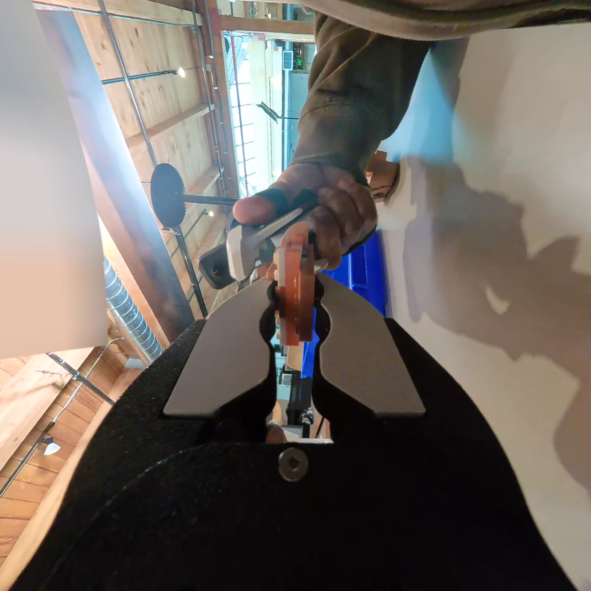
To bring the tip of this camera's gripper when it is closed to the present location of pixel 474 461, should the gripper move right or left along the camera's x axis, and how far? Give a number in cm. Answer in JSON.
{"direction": "right", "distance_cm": 3.9}

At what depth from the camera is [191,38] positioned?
4292mm

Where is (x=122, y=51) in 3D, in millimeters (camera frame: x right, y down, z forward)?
(-2115, -2983, 3029)

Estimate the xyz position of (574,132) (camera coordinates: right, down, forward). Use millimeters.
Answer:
(128, -75, 114)

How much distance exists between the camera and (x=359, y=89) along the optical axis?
233 mm

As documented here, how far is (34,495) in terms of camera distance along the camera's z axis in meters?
2.530

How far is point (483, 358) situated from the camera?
157mm

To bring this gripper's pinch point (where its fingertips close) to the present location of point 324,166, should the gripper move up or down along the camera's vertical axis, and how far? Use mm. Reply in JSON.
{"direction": "up", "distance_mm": 117}

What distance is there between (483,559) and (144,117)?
15.994 ft

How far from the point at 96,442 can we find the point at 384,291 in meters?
0.350

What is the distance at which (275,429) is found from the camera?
12.2 cm

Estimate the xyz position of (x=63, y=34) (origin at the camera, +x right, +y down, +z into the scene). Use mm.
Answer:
(-1439, -1619, 1539)

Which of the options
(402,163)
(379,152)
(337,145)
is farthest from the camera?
(379,152)

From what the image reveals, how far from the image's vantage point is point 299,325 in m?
0.115

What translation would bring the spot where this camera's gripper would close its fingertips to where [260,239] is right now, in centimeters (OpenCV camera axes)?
(-2.4, -3.0, 3.1)

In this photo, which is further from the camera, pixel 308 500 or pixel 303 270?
pixel 303 270

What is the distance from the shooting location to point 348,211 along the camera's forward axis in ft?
0.695

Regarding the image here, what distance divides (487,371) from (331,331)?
0.424ft

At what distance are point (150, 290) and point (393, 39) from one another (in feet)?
11.176

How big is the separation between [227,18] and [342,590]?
638.0 centimetres

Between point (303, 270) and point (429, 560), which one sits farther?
point (303, 270)

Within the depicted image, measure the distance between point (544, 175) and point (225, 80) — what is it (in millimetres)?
6220

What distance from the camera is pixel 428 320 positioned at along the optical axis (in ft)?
0.755

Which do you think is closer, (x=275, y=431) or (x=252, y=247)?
(x=275, y=431)

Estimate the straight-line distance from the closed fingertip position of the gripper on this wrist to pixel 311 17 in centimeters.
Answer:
637.1

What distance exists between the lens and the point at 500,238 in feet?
0.499

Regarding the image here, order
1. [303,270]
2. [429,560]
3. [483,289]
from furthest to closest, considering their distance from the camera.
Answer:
[483,289], [303,270], [429,560]
